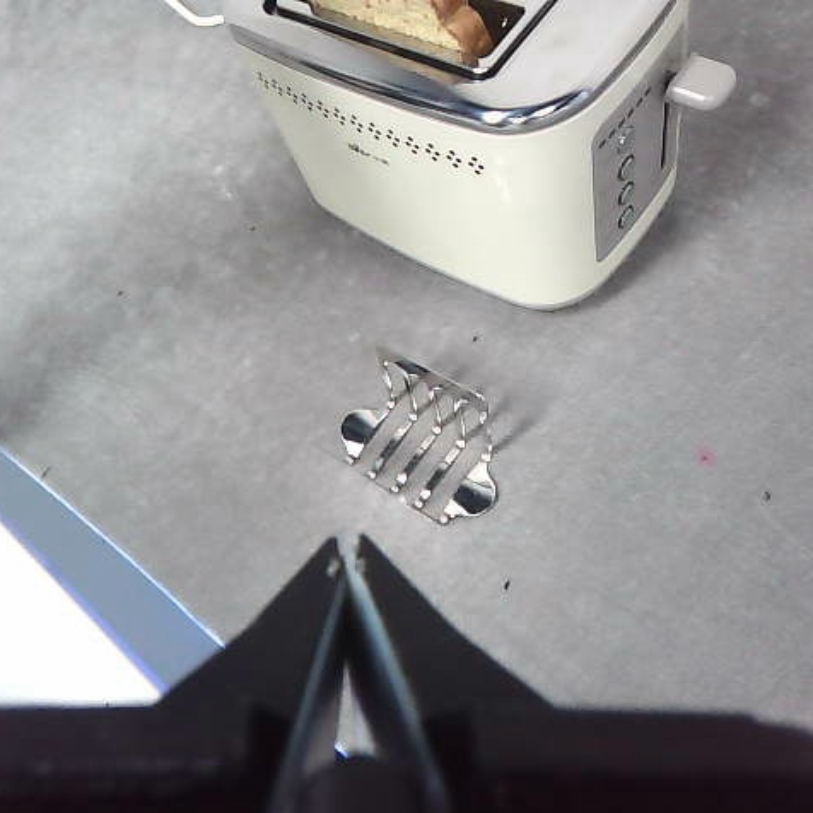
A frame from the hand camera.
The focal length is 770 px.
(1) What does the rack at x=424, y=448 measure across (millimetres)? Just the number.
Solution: 97
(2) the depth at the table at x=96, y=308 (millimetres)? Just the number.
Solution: 627
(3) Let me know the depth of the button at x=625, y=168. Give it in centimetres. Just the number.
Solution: 40.8
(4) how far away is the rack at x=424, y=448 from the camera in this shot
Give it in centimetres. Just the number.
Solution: 48.9
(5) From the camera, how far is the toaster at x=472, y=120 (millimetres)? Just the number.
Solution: 362
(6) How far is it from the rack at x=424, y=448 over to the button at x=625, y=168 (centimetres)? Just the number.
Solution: 19.8
